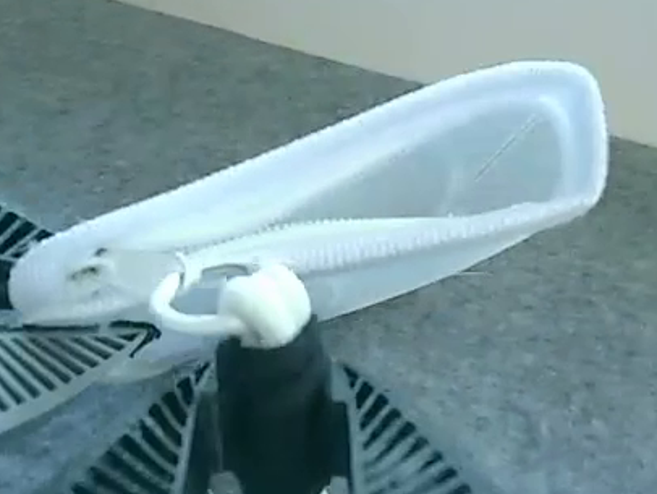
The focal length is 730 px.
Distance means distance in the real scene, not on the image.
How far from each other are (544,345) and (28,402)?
0.888 feet

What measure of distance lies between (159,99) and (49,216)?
0.137 metres

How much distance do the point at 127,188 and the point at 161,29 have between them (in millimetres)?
207

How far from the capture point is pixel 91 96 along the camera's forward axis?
1.624 ft

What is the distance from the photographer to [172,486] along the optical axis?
0.099m

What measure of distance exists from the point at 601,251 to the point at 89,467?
0.375 m

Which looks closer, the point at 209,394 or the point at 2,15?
the point at 209,394

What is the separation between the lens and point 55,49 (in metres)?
0.539

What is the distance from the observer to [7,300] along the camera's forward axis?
0.190m

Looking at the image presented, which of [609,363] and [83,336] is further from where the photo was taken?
[609,363]

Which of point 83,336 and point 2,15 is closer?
point 83,336

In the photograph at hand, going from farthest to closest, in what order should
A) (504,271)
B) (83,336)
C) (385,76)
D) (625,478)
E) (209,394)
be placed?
(385,76) > (504,271) > (625,478) > (83,336) > (209,394)

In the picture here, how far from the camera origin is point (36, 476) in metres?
0.280

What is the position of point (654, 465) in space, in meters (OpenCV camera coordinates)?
(0.139, 0.093, 0.316)

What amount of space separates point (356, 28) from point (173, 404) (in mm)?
488

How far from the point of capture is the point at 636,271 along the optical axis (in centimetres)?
41.1

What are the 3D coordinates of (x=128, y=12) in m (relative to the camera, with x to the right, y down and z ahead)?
(-0.164, -0.193, 0.597)

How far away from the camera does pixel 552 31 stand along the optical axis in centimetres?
49.9

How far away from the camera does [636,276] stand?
1.335ft

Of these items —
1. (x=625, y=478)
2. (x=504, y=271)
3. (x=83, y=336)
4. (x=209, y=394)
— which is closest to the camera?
(x=209, y=394)

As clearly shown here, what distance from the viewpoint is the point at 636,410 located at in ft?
1.107

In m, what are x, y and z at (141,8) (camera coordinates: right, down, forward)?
(-0.155, -0.197, 0.603)

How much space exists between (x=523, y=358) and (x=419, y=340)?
50 millimetres
